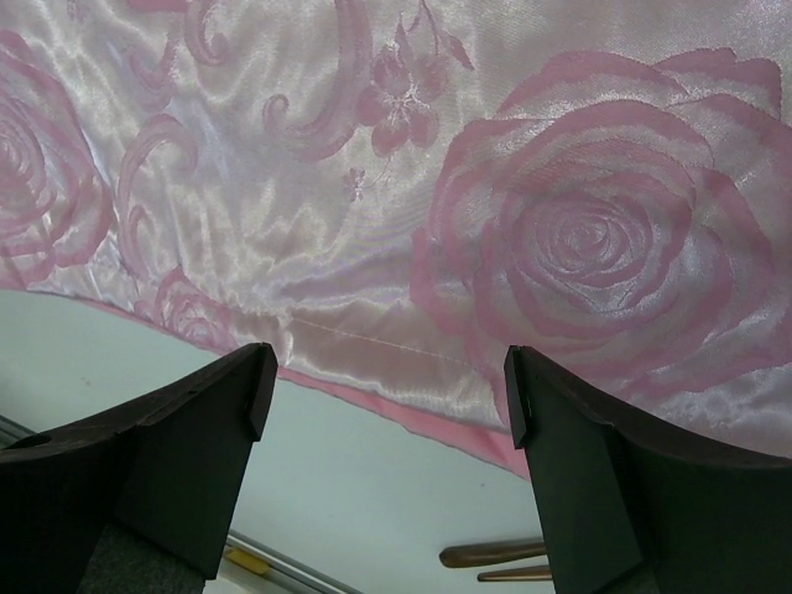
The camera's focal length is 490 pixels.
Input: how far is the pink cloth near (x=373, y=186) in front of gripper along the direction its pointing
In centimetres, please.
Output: 10.3
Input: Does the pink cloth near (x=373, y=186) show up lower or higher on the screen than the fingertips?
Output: higher
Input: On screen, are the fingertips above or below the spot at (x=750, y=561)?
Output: above
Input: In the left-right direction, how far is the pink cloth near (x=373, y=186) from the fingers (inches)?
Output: 0.4 to the left
